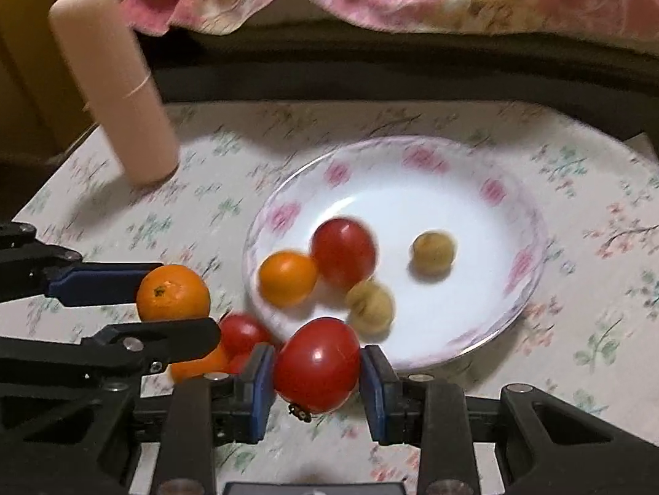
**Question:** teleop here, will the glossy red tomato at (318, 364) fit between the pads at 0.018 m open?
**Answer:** no

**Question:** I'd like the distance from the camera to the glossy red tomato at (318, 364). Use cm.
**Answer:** 14 cm

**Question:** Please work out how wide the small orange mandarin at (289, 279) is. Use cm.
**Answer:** 3 cm

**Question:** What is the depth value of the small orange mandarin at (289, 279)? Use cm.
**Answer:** 25 cm

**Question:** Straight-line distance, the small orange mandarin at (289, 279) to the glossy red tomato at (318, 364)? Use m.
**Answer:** 0.12 m

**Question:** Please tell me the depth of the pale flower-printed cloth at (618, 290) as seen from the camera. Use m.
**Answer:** 0.25 m

